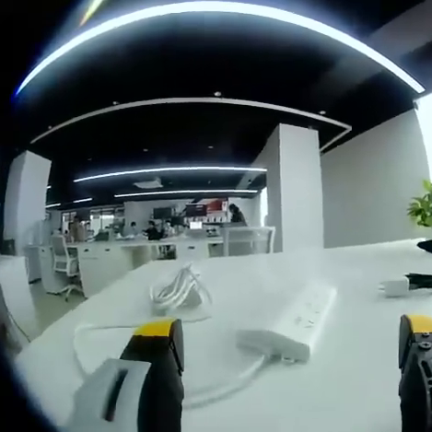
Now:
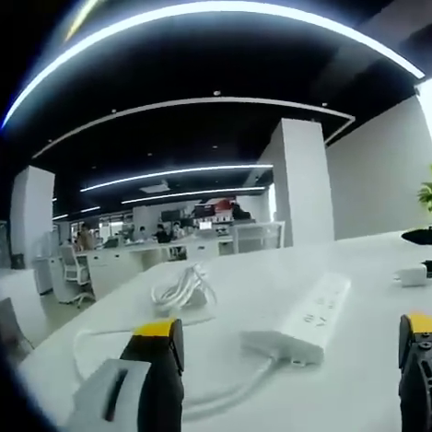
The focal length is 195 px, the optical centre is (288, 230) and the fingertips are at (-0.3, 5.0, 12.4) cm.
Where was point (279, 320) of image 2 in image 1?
[271, 321]
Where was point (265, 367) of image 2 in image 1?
[259, 363]
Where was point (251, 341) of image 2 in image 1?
[246, 339]
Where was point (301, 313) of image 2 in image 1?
[292, 315]
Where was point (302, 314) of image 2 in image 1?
[292, 316]
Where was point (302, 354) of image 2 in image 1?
[292, 352]
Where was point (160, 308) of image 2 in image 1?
[157, 306]
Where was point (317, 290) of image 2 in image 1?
[305, 295]
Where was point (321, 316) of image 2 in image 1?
[309, 319]
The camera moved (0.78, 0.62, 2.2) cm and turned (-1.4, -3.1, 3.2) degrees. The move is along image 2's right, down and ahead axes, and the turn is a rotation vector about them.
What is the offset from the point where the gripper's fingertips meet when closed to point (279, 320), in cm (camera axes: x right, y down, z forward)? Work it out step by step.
In image 1: (271, 321)
Lens distortion: small
With the camera's turn undone = (271, 321) rotated by (1.4, 3.1, -3.2) degrees = (287, 316)
Disparity in x = 287 - 279 = 8 px, too small to triangulate
Depth ≈ 19.1 cm
Right of the camera ≈ -0.9 cm
Down from the camera ≈ 9.6 cm
From the fingertips = (right, down, depth) - fingertips = (-0.9, 9.6, 19.1) - (-0.3, 5.0, 12.4) = (-0.6, 4.6, 6.7) cm
If I closed now, would that point be between the fingertips? no
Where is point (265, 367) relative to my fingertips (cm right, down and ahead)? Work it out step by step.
In image 1: (259, 363)
Lens distortion: significant, but it mostly cancels in the depth
With the camera's turn undone = (259, 363) rotated by (1.4, 3.1, -3.2) degrees = (277, 357)
Disparity in x = 277 - 265 = 12 px
Pixels from centre = 277 - 288 = -11 px
Depth = (focal length * move right - pixels from centre * move ahead) / disparity = (195 * 0.78 - (-11) * 2.2) / 12 = (152.1 - (-24.2)) / 12 = 176.3 / 12 = 14.7 cm
Right of the camera ≈ -2.1 cm
Down from the camera ≈ 12.6 cm
From the fingertips = (right, down, depth) - fingertips = (-2.1, 12.6, 14.7) - (-0.3, 5.0, 12.4) = (-1.8, 7.6, 2.3) cm
If I closed now, would that point be between the fingertips? no
